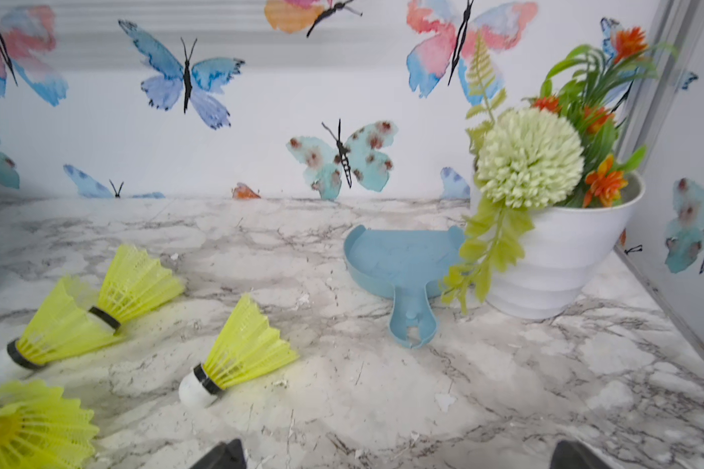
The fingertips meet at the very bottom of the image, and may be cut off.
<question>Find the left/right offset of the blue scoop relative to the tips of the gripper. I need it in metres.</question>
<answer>It's 0.008 m to the right.</answer>
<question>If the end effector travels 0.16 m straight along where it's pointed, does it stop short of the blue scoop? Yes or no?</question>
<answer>Yes</answer>
